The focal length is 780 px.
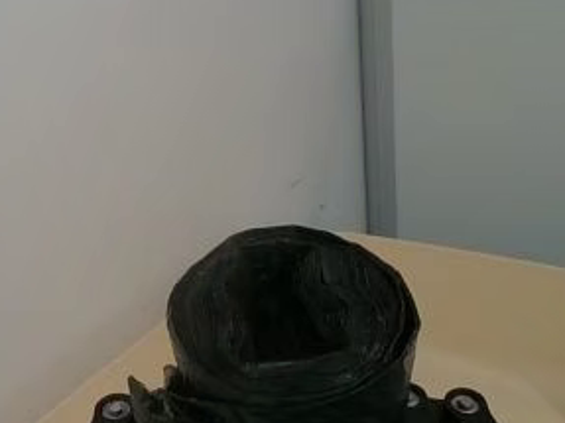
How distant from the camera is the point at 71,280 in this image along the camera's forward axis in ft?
1.444

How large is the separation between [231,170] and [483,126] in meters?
0.219

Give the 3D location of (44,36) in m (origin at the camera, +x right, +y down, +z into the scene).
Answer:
(-0.116, -0.085, 0.379)

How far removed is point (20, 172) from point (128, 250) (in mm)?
102

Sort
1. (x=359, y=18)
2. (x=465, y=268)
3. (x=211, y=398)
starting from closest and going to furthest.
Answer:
(x=211, y=398)
(x=465, y=268)
(x=359, y=18)

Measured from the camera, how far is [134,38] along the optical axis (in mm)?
431

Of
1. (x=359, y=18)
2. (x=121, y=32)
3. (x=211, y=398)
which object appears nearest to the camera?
(x=211, y=398)

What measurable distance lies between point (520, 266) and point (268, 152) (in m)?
0.200

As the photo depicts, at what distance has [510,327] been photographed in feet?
1.610

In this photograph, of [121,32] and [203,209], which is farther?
[203,209]

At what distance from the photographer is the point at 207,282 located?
0.145m

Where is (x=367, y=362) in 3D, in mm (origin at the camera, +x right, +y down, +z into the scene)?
(14, 25, 128)

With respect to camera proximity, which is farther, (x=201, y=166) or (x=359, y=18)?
(x=359, y=18)

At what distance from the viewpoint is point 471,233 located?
694mm

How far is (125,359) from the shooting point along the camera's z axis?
416 millimetres

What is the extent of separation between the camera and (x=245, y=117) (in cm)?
53.8

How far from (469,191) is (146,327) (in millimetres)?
313

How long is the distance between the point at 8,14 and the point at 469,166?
1.356 feet

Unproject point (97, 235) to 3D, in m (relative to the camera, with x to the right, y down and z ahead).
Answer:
(-0.107, 0.014, 0.446)

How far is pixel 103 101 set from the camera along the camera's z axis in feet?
1.390

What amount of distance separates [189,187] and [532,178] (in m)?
0.293

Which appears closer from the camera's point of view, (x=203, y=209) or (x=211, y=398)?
(x=211, y=398)

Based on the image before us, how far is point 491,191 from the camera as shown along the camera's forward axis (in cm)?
66.1
